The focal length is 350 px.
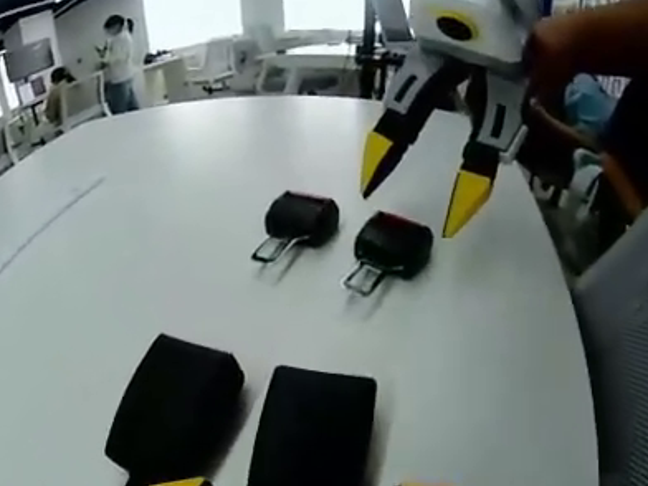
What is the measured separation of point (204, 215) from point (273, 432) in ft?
0.773

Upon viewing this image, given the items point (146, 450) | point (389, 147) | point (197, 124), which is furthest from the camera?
point (197, 124)

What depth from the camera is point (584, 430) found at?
0.482 feet

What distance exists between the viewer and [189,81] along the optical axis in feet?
10.969

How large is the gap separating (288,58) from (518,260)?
2.045 m

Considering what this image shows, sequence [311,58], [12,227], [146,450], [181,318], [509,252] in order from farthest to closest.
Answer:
1. [311,58]
2. [12,227]
3. [509,252]
4. [181,318]
5. [146,450]

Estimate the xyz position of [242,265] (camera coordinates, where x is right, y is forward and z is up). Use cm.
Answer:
(-6.1, 26.0, -1.6)

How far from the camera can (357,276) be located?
0.818 ft

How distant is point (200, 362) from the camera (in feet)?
0.513

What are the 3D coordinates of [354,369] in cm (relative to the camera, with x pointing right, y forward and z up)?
(1.8, 18.7, -7.0)

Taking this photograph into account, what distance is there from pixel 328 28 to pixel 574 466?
406.7 centimetres

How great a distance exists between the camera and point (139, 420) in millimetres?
130

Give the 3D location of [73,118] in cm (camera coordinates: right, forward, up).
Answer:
(-198.1, 223.8, 116.0)

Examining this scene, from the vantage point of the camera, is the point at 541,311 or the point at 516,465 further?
the point at 541,311

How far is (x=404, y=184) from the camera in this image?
37.0 cm

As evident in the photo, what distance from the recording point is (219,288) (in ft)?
0.785

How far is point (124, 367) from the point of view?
0.183 metres

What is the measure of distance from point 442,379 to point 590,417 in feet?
0.357

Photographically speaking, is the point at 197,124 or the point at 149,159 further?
the point at 197,124

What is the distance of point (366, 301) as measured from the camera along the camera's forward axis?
230mm

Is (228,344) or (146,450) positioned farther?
(228,344)

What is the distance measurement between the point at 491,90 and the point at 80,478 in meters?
0.350

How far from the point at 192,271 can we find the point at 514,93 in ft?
0.881
